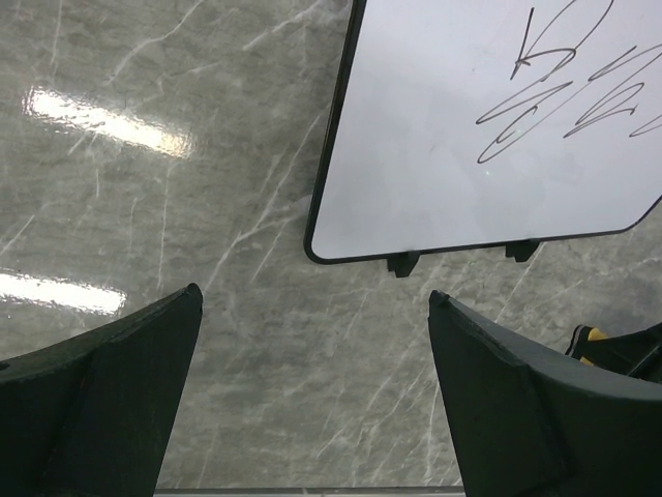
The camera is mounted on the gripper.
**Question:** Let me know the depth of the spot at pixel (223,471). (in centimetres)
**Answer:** 35

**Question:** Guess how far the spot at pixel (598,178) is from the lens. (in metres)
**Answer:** 0.38

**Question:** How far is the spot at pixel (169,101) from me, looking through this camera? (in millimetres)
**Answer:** 300

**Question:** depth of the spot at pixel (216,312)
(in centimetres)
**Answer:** 33

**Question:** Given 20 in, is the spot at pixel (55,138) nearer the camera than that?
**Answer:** yes

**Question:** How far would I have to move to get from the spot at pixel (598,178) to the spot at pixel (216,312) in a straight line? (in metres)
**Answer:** 0.37

